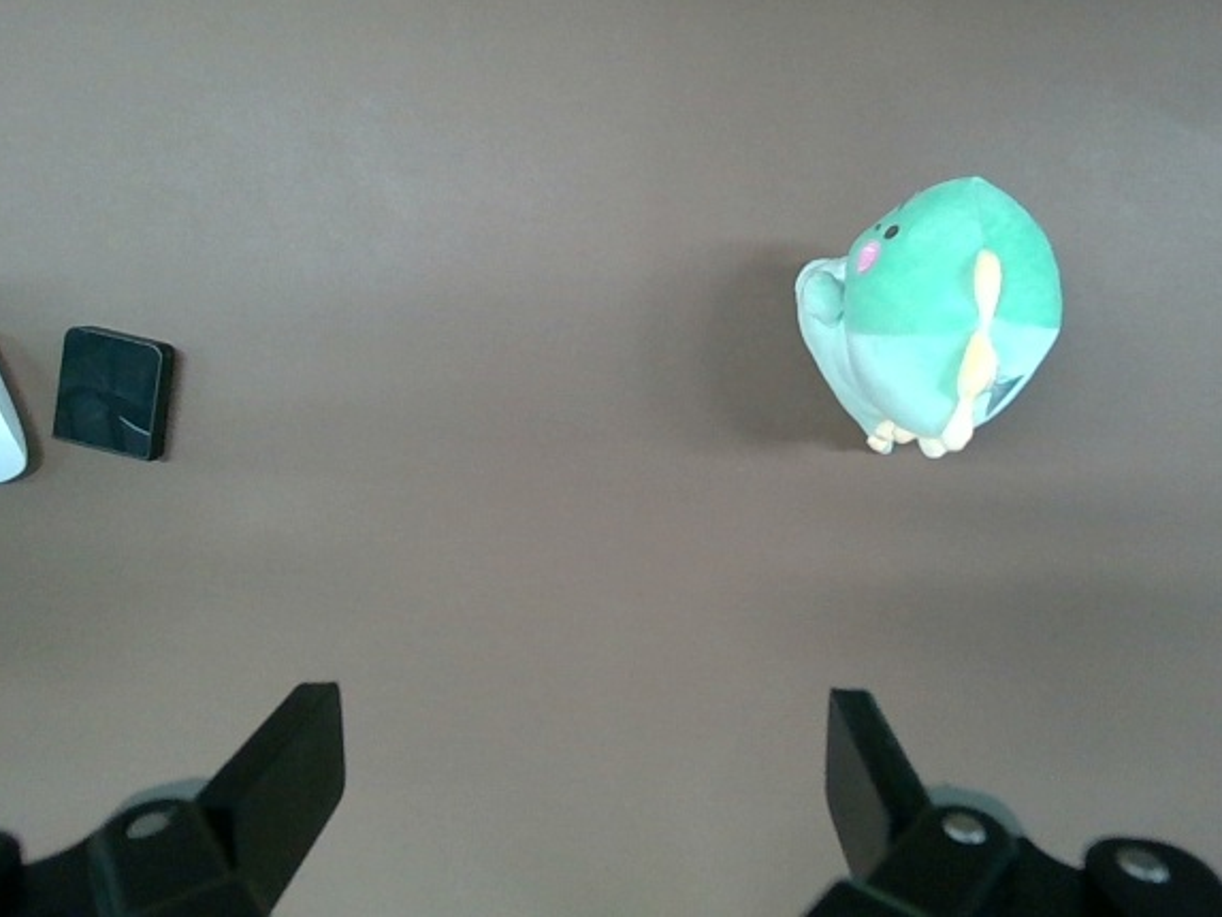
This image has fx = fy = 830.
Input: In normalised coordinates running from -1 at the right edge to +1 at the left edge, is the green plush dinosaur's horizontal coordinate negative or positive?
Output: negative
Input: After mirroring the image top-to-bottom, is the green plush dinosaur on the left or right side?
Output: right
